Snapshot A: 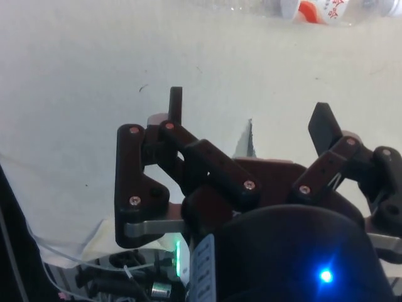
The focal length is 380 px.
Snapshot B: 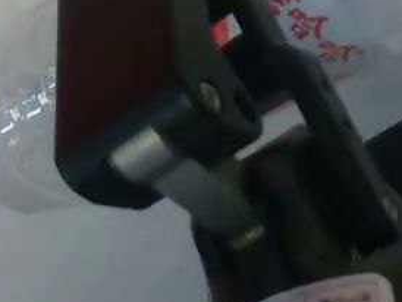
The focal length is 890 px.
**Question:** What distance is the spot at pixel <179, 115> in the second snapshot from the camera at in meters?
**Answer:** Maybe 0.145 m.

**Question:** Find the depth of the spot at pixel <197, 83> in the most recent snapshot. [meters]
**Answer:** Depth: 0.147 m.

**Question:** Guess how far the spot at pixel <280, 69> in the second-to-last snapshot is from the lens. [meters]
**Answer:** Depth: 0.486 m.

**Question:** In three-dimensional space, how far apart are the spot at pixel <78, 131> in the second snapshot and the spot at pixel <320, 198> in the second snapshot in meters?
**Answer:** About 0.046 m.

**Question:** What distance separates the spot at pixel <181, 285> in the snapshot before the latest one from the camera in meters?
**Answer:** Estimated at 0.779 m.

